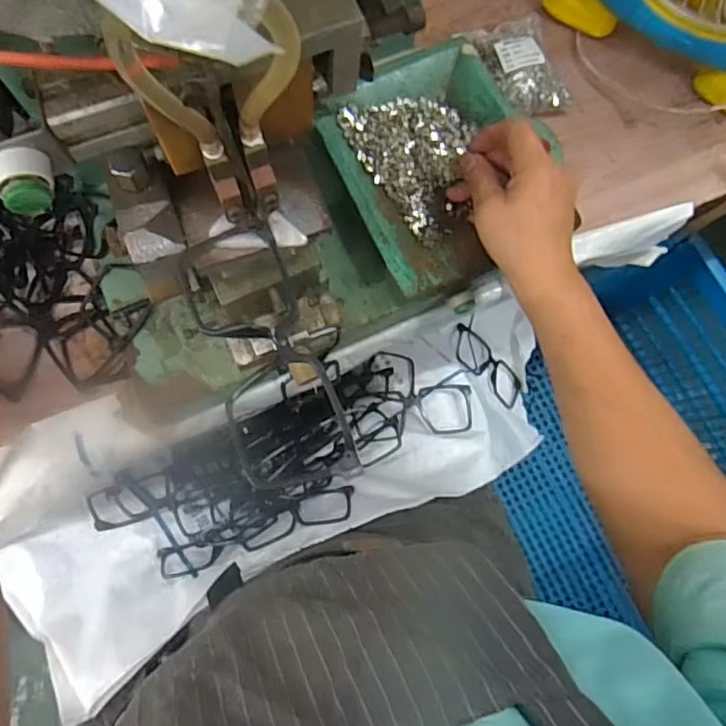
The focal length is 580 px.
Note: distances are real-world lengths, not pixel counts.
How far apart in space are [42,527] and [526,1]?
712 mm

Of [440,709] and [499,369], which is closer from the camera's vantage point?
[440,709]

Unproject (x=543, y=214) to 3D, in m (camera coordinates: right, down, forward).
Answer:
(0.115, -0.096, 0.378)

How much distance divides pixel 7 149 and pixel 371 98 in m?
0.31

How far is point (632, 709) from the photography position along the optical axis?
249mm

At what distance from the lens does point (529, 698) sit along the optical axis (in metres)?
0.25

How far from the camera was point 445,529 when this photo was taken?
1.914ft

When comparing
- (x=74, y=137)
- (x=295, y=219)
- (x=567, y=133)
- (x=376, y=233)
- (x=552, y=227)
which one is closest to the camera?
(x=74, y=137)

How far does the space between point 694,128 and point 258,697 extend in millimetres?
579

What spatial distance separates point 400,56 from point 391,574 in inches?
15.24

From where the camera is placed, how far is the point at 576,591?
59.3 cm

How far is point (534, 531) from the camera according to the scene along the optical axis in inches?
23.95

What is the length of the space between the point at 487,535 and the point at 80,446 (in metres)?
0.38

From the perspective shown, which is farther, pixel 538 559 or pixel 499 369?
pixel 499 369

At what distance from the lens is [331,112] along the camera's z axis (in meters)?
0.45

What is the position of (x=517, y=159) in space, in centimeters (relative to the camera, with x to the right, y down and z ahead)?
(10.1, -13.6, 38.5)

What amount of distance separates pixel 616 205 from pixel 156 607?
547mm

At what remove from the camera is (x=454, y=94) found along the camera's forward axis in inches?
18.32

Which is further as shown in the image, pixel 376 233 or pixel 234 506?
pixel 234 506

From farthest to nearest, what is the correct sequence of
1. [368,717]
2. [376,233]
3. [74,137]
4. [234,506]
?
[234,506] > [376,233] > [368,717] > [74,137]

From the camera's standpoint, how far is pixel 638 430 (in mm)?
385

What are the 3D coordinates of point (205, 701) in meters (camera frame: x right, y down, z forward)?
(-0.069, 0.145, 0.263)

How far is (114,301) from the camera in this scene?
43.6 centimetres
